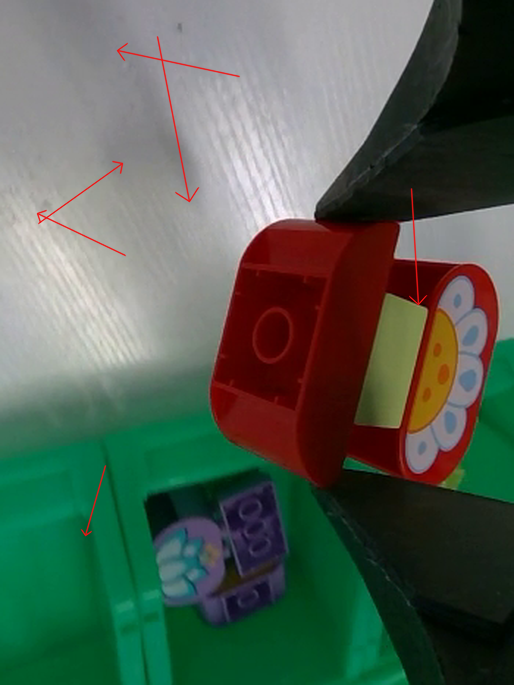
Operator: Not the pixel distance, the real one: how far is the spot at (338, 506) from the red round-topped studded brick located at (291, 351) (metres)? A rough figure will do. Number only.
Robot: 0.04
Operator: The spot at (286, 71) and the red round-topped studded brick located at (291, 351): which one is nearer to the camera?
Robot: red round-topped studded brick located at (291, 351)
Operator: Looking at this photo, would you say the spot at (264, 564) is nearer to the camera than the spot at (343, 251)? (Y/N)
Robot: N
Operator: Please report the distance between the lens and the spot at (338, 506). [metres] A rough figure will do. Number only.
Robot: 0.12
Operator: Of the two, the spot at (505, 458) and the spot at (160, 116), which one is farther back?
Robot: spot at (505, 458)
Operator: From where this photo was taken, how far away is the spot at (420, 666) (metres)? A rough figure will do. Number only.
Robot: 0.08
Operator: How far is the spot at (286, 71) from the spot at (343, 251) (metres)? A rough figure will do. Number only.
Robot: 0.15
